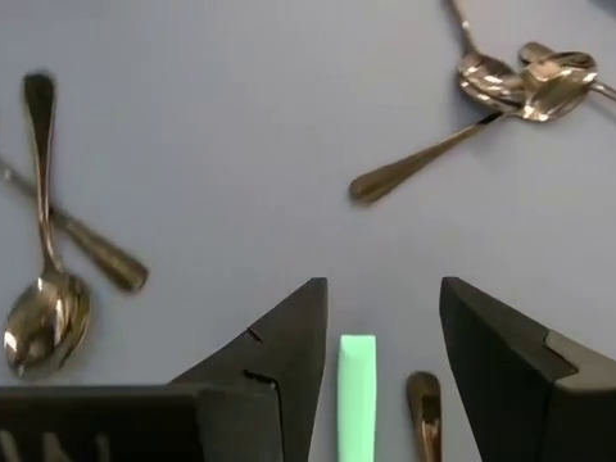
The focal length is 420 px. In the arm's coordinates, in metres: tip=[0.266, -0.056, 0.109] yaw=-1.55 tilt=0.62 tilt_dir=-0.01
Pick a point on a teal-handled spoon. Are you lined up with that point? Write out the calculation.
Teal-handled spoon: at (357, 411)
Going straight down, the gripper lands at: (370, 323)
Gap right in the picture ≈ -0.007 m
Gap up in the picture ≈ -0.044 m
Picture right, in the arm's axes = (cos(yaw), sin(yaw)) = (cos(-1.55), sin(-1.55)) = (0.021, -1.000)
Picture up, in the arm's axes = (-sin(yaw), cos(yaw)) = (1.000, 0.021)
Move = gap right × picture right + gap up × picture up = -0.007 × (0.021, -1.000) + (-0.044) × (1.000, 0.021) = (-0.044, 0.006) m
New position = tip + move = (0.266, -0.056) + (-0.044, 0.006) = (0.222, -0.050) m
Length of the move = √((-0.044)² + 0.006²) = 0.044 m
Lined up (within 0.02 m)? 0.044 ≥ 0.02, so no
